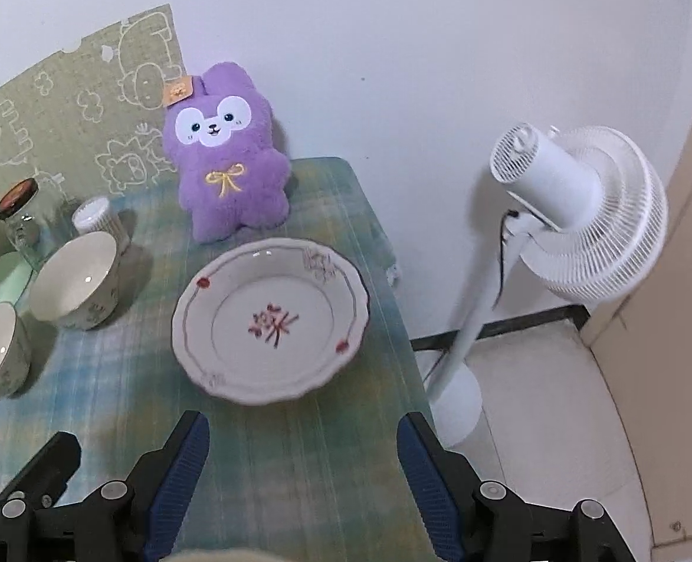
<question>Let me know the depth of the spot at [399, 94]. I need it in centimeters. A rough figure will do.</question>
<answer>The spot at [399, 94] lies at roughly 47 cm from the camera.</answer>
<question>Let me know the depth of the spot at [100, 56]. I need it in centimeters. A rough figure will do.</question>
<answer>The spot at [100, 56] lies at roughly 32 cm from the camera.</answer>
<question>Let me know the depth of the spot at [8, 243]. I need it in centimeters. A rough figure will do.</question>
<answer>The spot at [8, 243] lies at roughly 45 cm from the camera.</answer>
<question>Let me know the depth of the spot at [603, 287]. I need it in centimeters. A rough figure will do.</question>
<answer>The spot at [603, 287] lies at roughly 41 cm from the camera.</answer>
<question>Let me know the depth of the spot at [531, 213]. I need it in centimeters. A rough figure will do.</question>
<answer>The spot at [531, 213] lies at roughly 47 cm from the camera.</answer>
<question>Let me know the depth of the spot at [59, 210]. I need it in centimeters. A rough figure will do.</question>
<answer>The spot at [59, 210] lies at roughly 38 cm from the camera.</answer>
